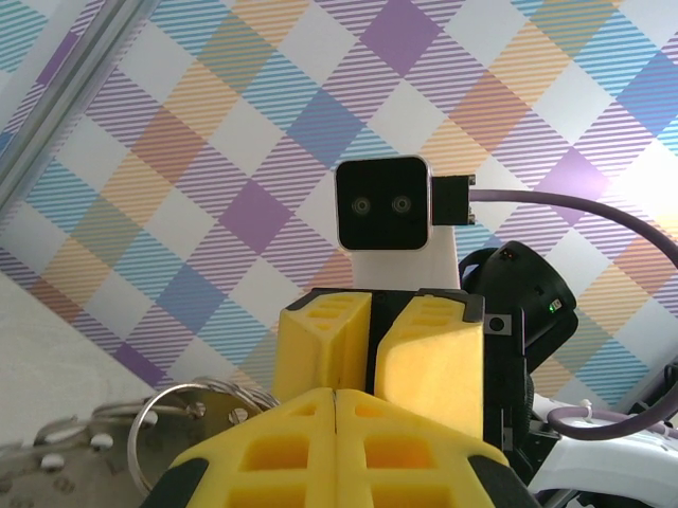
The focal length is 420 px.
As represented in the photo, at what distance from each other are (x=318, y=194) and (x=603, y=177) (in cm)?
44.3

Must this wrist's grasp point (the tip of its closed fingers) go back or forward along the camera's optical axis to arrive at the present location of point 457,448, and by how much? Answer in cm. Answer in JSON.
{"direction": "back", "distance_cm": 2.7}

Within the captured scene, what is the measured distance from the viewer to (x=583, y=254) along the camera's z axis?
65.8cm

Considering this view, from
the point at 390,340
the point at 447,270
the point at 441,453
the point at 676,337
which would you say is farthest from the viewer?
the point at 676,337

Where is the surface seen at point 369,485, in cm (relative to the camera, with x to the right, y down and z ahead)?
(0.5, 3.2, 5.7)

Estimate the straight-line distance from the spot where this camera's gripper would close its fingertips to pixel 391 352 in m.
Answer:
0.019

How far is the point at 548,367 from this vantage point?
2.262ft

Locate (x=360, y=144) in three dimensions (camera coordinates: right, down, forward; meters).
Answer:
(0.043, -0.171, 0.643)

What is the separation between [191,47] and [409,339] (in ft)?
2.190

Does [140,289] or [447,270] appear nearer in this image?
[447,270]

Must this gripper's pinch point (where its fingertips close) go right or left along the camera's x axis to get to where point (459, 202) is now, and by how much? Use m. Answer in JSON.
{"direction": "right", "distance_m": 0.054}

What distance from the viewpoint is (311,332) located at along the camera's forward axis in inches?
4.40

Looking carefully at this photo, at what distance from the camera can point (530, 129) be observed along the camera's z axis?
630 millimetres

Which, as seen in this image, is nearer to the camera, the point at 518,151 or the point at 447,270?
the point at 447,270

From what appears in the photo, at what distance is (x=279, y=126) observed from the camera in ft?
2.111

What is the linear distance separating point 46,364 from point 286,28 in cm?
57.6

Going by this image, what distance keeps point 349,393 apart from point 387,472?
2.7 cm

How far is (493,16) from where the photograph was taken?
60.4cm

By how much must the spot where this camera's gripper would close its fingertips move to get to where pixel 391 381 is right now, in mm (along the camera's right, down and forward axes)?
(13, -5, 6)

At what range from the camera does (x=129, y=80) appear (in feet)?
2.098

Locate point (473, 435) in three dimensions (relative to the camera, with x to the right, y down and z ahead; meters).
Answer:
(0.037, 0.048, 0.110)

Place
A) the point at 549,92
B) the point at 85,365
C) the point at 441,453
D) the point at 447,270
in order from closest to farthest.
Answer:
the point at 441,453 < the point at 447,270 < the point at 85,365 < the point at 549,92

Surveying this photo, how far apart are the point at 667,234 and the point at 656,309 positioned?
0.123 metres

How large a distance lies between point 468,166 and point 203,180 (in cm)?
41.6

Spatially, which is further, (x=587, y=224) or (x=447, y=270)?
(x=587, y=224)

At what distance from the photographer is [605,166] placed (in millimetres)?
635

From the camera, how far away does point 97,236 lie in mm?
678
